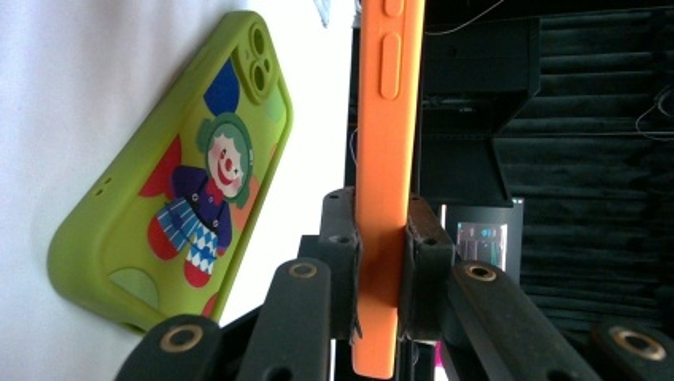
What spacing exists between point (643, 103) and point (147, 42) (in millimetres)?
2219

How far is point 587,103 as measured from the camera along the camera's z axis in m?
1.707

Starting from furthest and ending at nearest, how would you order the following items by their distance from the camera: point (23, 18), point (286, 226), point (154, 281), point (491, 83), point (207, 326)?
1. point (491, 83)
2. point (286, 226)
3. point (154, 281)
4. point (23, 18)
5. point (207, 326)

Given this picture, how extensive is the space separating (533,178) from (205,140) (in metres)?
1.948

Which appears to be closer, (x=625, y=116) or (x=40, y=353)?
(x=40, y=353)

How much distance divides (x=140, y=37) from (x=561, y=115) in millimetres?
2036

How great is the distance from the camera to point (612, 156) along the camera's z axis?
5.602 feet

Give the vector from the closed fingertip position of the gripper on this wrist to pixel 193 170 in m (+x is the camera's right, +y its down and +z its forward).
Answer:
(-0.063, -0.014, 0.018)

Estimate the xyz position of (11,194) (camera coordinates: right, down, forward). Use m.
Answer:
(-0.078, 0.001, 0.082)

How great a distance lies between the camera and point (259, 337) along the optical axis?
5.1 cm

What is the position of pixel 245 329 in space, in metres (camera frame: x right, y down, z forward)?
(-0.017, 0.026, 0.064)

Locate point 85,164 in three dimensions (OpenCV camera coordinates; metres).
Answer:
(-0.073, -0.008, 0.100)

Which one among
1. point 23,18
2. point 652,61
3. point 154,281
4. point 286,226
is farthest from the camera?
point 652,61

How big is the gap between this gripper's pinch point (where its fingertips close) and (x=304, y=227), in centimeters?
19.1

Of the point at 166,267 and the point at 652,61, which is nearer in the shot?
the point at 166,267

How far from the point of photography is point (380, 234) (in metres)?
0.083

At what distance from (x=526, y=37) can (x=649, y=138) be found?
1.261 meters

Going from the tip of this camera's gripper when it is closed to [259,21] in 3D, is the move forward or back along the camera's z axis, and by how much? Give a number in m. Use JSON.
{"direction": "forward", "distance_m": 0.063}

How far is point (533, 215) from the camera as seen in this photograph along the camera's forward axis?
1.783 metres

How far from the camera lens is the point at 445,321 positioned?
0.241ft

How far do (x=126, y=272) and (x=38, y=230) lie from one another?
24 mm

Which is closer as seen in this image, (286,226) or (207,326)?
(207,326)

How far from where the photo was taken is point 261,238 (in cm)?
21.6

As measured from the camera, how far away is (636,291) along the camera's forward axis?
1739mm

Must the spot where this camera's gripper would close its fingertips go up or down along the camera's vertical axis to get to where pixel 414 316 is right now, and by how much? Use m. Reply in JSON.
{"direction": "down", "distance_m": 0.022}

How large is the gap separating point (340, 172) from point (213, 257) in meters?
0.287

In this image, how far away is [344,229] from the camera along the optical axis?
0.082 meters
